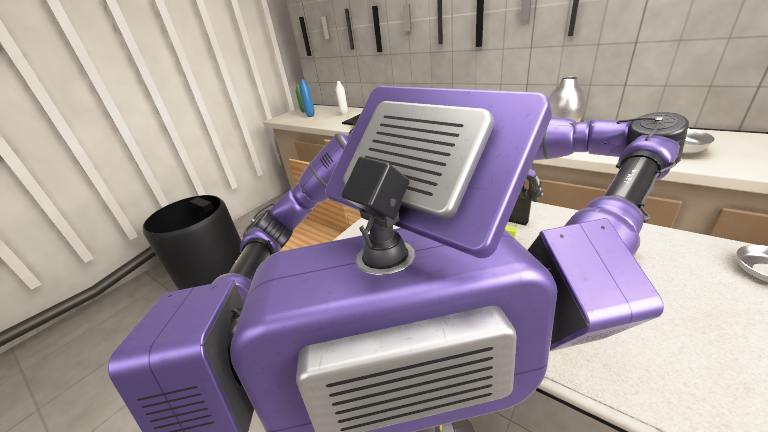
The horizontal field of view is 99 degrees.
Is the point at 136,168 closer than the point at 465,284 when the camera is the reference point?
No

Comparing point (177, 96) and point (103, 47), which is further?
point (177, 96)

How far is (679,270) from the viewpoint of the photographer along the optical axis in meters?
1.209

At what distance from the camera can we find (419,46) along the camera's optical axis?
2476 millimetres

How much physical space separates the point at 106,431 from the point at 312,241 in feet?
4.782

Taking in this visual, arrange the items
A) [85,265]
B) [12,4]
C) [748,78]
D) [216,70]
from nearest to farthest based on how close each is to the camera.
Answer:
1. [748,78]
2. [12,4]
3. [85,265]
4. [216,70]

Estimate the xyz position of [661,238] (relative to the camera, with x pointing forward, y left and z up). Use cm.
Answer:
(136.5, -115.8, -9.4)

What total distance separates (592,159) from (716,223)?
0.579m

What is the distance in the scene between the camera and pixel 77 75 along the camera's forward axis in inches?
89.78

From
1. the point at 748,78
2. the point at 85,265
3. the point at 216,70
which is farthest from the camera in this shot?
the point at 216,70

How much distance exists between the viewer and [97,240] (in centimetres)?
258.4

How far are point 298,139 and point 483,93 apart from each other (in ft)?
8.814

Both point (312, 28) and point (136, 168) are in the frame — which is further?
point (312, 28)

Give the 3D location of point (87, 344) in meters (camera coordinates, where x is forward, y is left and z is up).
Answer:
(2.264, 2.051, -0.889)

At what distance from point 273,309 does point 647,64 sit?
228.4 cm

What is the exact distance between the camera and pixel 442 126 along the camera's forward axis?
0.489 m

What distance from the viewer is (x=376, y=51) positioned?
2.708 meters

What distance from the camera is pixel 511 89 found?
2251 millimetres

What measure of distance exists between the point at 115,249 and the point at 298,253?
295.0 centimetres

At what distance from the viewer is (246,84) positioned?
3274 mm

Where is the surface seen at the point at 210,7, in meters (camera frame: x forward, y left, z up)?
(2.855, 1.514, 1.819)

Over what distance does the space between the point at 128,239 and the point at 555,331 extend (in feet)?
10.745

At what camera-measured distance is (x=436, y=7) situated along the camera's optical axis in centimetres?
226.9
